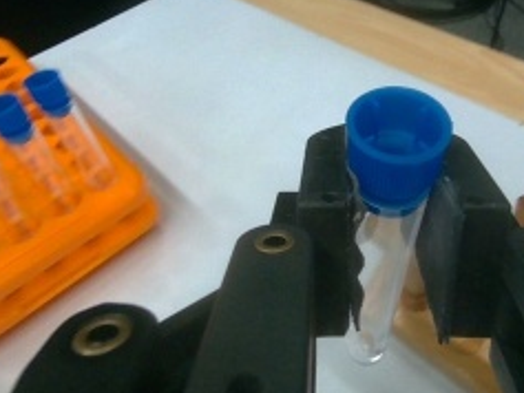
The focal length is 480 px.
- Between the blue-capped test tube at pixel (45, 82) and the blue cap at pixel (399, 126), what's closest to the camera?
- The blue cap.
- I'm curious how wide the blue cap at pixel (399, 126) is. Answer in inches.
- Roughly 0.5 in.
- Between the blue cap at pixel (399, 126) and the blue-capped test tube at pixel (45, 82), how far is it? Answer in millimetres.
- Roughly 203 mm.
